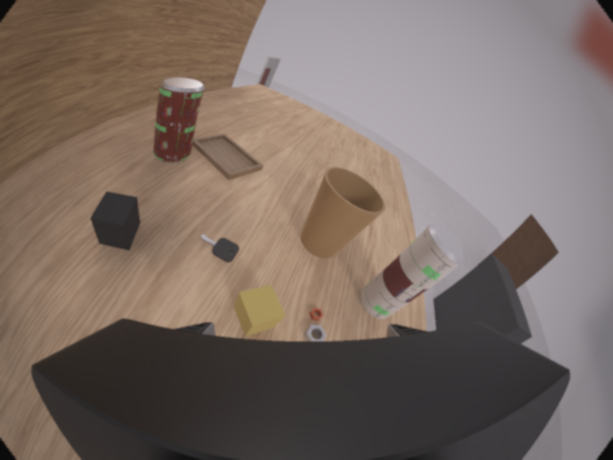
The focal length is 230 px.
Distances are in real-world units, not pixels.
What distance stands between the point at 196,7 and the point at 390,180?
804mm

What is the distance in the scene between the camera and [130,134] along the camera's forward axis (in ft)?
1.005

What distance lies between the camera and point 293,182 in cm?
40.5

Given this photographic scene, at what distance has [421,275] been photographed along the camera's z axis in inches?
8.29

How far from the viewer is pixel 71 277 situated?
0.451 feet

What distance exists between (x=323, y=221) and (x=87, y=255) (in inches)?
10.61

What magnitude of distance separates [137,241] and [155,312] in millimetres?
85

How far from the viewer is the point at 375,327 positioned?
0.863 feet

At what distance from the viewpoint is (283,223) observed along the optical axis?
0.321 m

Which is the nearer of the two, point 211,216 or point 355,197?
point 211,216

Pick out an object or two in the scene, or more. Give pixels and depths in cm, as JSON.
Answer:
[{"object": "key", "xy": [223, 248], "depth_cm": 24.6}, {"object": "cube", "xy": [258, 310], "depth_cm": 18.6}, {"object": "block", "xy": [116, 220], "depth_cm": 16.4}, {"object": "cup", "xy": [339, 215], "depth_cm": 24.5}, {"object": "can", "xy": [412, 271], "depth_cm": 21.7}, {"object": "nut", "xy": [316, 331], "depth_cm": 22.5}]

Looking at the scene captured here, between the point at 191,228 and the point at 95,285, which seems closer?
the point at 95,285

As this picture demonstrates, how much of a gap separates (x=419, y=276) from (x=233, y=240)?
8.35 inches

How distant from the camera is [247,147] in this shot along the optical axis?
0.426 m

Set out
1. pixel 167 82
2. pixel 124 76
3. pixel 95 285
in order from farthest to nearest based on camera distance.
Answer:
pixel 124 76 → pixel 167 82 → pixel 95 285

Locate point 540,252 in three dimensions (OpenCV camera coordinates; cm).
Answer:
(218.0, 21.0, 133.6)

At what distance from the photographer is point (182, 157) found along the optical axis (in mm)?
308

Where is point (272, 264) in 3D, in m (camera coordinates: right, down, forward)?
(-0.040, 0.040, 0.266)
